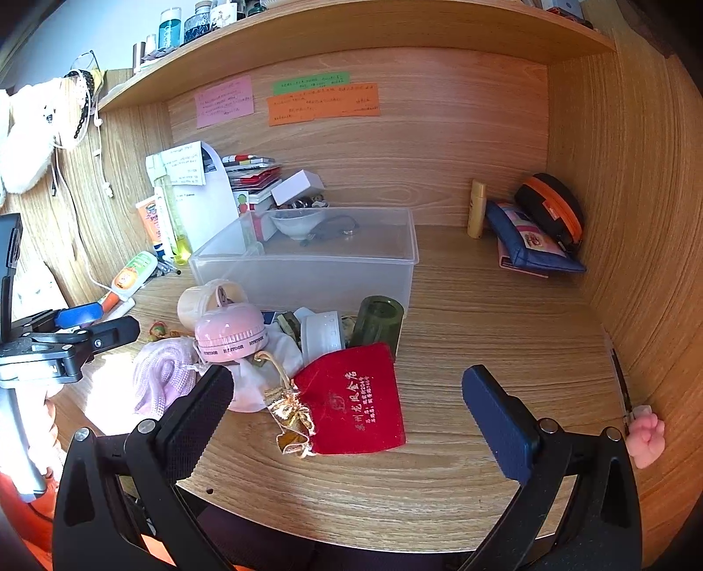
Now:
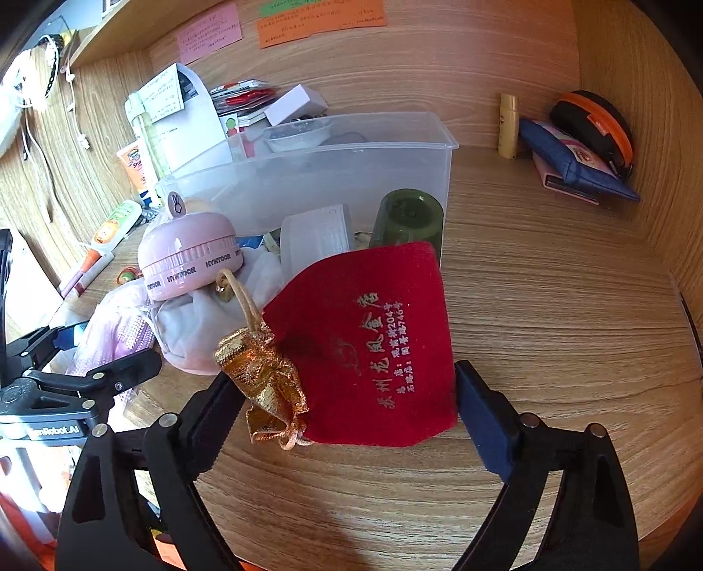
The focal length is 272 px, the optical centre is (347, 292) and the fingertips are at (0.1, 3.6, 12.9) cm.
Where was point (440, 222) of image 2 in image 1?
[401, 315]
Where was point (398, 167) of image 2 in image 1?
[376, 272]
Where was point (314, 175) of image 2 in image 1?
[315, 274]
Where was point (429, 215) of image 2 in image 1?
[393, 311]
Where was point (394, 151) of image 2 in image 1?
[373, 264]
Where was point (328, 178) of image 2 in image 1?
[325, 277]
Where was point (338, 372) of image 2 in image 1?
[333, 412]
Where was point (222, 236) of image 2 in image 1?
[258, 325]
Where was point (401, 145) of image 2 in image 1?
[378, 260]
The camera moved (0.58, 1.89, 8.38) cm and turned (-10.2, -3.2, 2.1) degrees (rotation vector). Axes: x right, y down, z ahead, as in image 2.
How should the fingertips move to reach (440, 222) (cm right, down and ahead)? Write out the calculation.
In image 1: (401, 315)
Lens distortion: too large to triangulate
Depth ~ 14.0 cm
Right of the camera ~ 5.1 cm
Down from the camera ~ -3.9 cm
Offset = (right, down, depth) - fingertips = (5.1, -3.9, 14.0) - (0.1, 3.6, 12.9) = (5.0, -7.5, 1.1) cm
Between the fingers? no
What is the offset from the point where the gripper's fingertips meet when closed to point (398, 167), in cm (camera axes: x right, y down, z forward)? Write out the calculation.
In image 1: (376, 272)
Lens distortion: too large to triangulate
Depth ~ 16.2 cm
Right of the camera ~ 3.3 cm
Down from the camera ~ -8.1 cm
Offset = (right, down, depth) - fingertips = (3.3, -8.1, 16.2) - (0.1, 3.6, 12.9) = (3.2, -11.7, 3.3) cm
Between the fingers? no
